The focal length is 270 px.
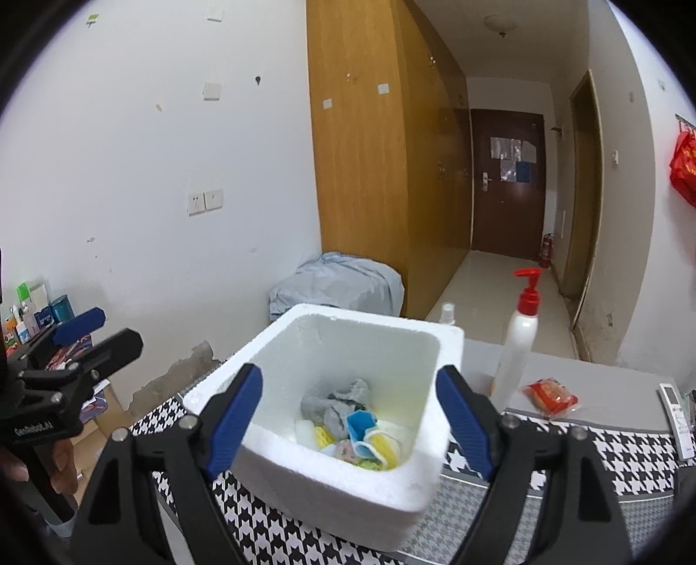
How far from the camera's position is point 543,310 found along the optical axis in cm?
190.6

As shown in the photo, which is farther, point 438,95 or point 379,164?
point 438,95

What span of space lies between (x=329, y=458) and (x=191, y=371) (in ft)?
4.02

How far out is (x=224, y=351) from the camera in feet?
4.02

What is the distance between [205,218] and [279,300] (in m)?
0.56

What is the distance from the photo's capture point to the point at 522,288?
2.31 metres

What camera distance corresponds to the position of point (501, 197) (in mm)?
2986

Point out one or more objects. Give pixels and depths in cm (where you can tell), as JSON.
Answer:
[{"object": "checkered worktop", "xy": [609, 461]}, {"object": "white foam box", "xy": [279, 472], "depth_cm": 12.6}]

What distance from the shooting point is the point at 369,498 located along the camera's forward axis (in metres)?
0.10

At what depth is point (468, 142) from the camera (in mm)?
2715

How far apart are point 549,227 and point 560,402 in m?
3.59

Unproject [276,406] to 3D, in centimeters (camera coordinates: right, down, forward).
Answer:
(-7.1, 11.0, 24.3)

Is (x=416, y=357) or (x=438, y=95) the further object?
(x=438, y=95)

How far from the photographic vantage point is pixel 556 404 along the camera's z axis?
26.5cm

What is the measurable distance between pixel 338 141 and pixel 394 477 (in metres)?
1.57

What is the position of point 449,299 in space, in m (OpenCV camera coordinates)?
(0.884, 0.033, 2.231)

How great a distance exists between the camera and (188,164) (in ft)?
2.84
